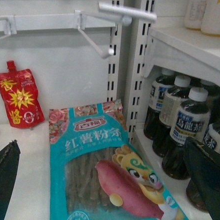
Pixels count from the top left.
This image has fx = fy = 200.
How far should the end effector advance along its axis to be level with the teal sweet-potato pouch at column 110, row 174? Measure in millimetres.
That'd be 152 millimetres.
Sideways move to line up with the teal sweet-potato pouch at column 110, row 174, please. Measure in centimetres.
4.0 centimetres to the right, roughly.
